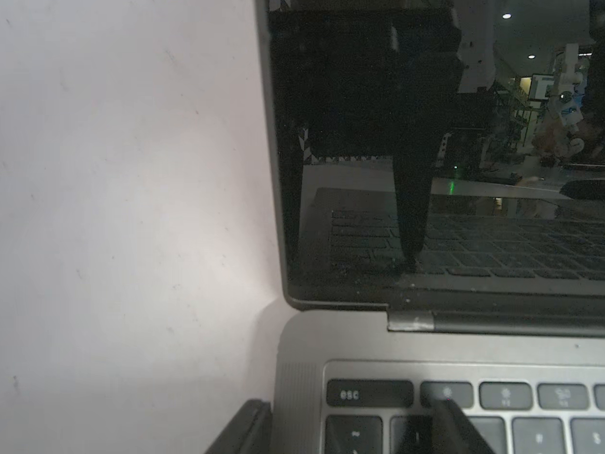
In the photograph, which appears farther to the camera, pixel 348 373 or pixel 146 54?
pixel 146 54

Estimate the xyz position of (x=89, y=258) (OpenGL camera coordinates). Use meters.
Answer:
(-0.073, -0.010, -0.117)

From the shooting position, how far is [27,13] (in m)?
0.135

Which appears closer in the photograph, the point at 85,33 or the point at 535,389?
the point at 535,389

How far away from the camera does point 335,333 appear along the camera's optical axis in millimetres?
109

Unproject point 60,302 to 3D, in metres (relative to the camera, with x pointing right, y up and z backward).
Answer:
(-0.080, -0.023, -0.114)

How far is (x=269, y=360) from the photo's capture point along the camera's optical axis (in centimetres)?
11.3

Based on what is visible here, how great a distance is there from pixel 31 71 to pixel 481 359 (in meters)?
0.192

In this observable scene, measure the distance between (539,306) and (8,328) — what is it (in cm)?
18.1

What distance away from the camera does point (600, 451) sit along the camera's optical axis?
99mm

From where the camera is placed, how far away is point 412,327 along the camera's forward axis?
110 millimetres

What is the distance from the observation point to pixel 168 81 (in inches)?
5.14

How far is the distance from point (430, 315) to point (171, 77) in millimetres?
130

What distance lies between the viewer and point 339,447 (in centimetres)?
10.0

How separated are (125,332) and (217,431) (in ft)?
0.141

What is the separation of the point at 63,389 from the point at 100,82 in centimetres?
10.3

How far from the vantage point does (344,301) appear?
0.371 ft

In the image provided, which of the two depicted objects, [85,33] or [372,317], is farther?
[85,33]

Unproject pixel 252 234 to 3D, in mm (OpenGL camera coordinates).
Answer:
(-17, -3, -120)

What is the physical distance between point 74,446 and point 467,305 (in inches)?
5.32

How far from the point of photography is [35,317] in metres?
0.113
